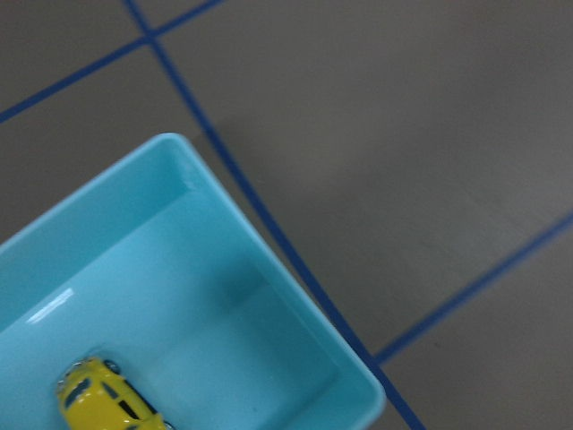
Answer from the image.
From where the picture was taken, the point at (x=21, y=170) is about 0.40 m away.
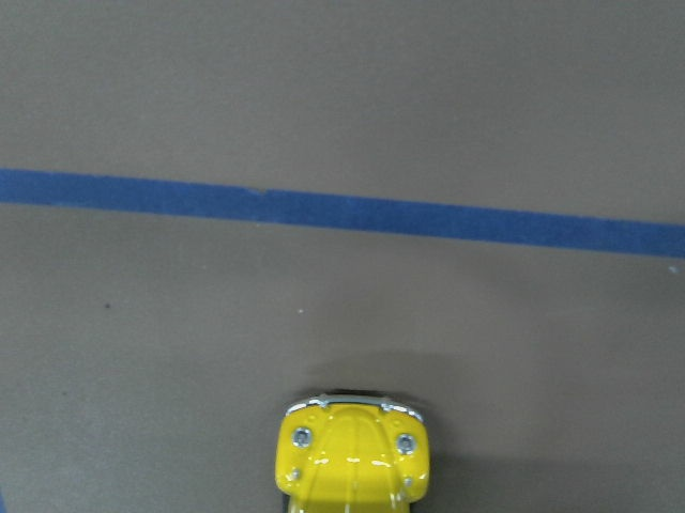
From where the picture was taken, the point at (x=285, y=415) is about 0.17 m away.
